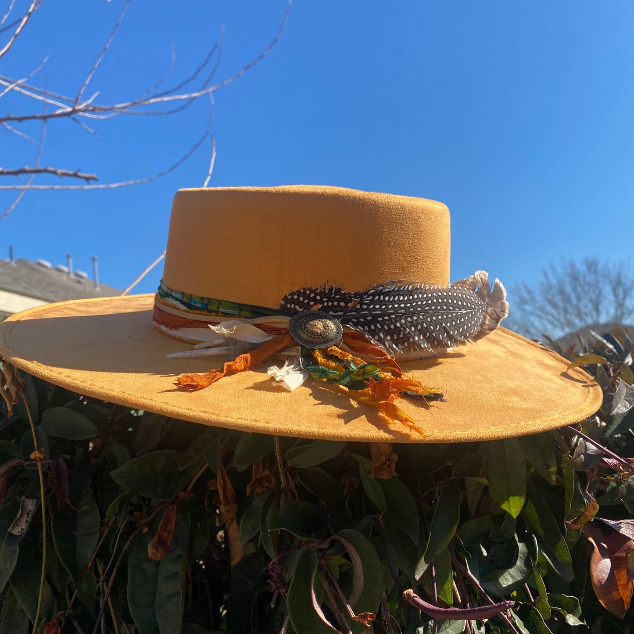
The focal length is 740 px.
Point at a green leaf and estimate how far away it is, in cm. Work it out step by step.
Pixel: (442, 525)
Edges: (419, 578), (457, 481)
Span in pixels = sqrt((457 - 419)^2 + (578 - 481)^2) = 104 px
True span: about 5.9 cm
Depth = focal length * true span / span in pixels = 740 * 5.9 / 104 = 42.0 cm
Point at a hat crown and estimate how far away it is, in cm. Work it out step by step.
Pixel: (300, 241)
Edges: (168, 246), (447, 238)
Span in pixels = sqrt((447 - 168)^2 + (246 - 238)^2) = 279 px
True span: about 17.8 cm
Depth = focal length * true span / span in pixels = 740 * 17.8 / 279 = 47.2 cm
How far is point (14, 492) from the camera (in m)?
0.480
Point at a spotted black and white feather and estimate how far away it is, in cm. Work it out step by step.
Pixel: (412, 310)
Edges: (281, 307), (507, 313)
Span in pixels = sqrt((507 - 281)^2 + (313 - 307)^2) = 226 px
True span: about 14.1 cm
Depth = focal length * true span / span in pixels = 740 * 14.1 / 226 = 46.2 cm
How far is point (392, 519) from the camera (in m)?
0.426
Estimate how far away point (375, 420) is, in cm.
39.3
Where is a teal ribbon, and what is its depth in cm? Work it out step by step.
Pixel: (215, 304)
Edges: (156, 293), (282, 314)
Span in pixels = sqrt((282 - 156)^2 + (314 - 293)^2) = 128 px
True span: about 8.3 cm
Depth = focal length * true span / span in pixels = 740 * 8.3 / 128 = 48.0 cm
